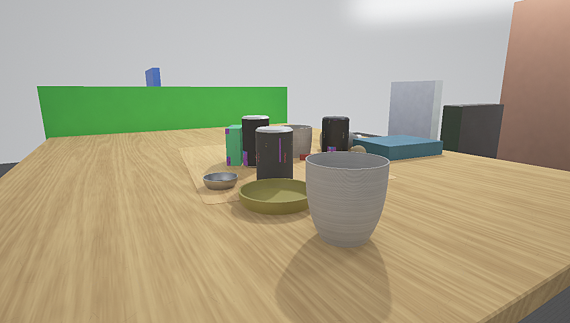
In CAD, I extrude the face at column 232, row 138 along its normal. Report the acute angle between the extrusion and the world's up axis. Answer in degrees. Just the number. 90
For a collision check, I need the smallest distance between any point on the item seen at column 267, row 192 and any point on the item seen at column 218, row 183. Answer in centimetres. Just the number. 4
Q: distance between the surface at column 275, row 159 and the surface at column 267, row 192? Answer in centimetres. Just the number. 7
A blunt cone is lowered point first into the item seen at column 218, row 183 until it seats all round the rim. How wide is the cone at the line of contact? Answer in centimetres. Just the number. 6
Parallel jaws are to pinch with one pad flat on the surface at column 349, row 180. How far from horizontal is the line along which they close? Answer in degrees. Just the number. 1
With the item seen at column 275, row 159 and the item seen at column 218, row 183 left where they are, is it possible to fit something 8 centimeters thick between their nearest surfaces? Nope.
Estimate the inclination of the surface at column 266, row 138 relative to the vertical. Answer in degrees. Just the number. 0
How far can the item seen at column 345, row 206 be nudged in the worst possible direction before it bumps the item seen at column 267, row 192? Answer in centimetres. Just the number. 5
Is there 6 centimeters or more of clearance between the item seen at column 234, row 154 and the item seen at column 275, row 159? Yep.
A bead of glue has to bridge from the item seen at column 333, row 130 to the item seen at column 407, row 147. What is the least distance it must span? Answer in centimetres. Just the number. 6
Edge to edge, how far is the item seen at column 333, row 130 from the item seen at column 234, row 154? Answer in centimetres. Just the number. 21
